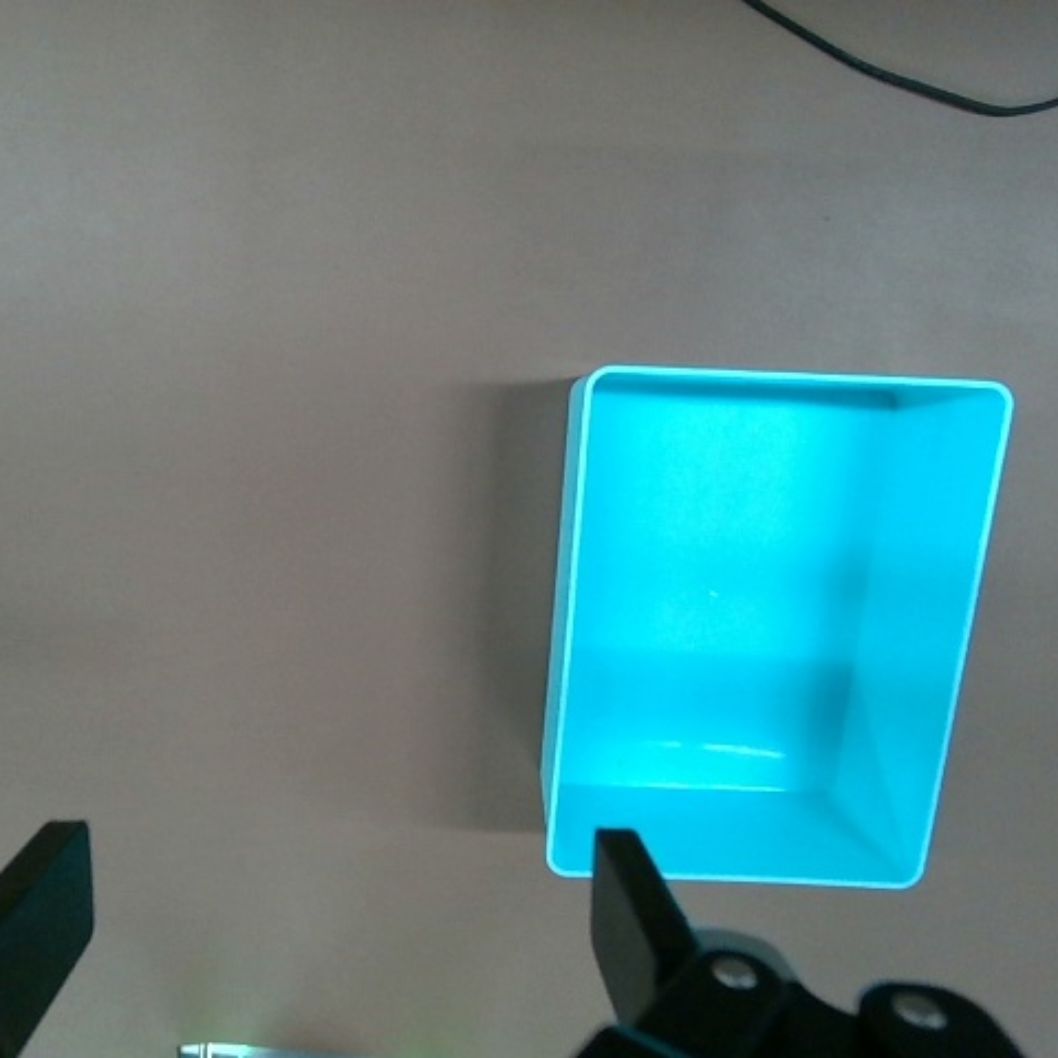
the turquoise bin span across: 233 mm
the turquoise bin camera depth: 519 mm
